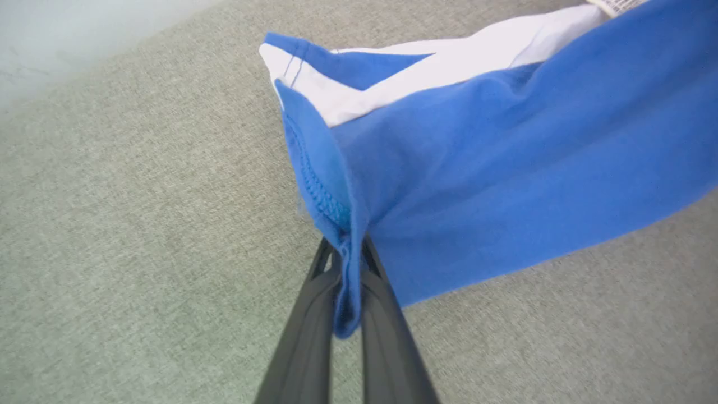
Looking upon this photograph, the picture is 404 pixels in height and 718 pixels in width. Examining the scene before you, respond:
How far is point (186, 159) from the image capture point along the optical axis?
0.155 m

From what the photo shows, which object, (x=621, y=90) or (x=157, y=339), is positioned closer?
(x=157, y=339)

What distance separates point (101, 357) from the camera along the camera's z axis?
123mm

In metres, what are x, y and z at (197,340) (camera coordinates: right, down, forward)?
(-0.075, 0.070, 0.128)

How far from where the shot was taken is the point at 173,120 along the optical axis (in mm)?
163

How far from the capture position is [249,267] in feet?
0.453

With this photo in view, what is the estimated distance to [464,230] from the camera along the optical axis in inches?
5.29

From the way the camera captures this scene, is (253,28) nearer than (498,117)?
No

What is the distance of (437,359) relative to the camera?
5.18 inches

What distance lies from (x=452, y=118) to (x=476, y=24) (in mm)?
106

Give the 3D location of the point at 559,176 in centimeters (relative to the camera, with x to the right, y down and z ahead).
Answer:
(10.4, -0.9, 13.9)

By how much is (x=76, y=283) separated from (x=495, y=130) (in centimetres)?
23.1

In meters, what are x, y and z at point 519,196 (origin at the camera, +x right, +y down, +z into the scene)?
(0.082, 0.002, 0.138)

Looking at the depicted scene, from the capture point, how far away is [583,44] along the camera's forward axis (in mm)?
149

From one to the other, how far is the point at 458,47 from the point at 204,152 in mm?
162

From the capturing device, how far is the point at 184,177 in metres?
0.151

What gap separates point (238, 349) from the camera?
12.7 centimetres

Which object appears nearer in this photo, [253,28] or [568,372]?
[568,372]

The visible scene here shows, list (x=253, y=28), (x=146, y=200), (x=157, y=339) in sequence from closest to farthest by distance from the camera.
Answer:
1. (x=157, y=339)
2. (x=146, y=200)
3. (x=253, y=28)

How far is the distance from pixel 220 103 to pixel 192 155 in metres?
0.037

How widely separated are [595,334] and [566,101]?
5.06 inches

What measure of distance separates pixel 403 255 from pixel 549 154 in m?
0.097

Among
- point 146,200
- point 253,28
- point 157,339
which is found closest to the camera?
point 157,339
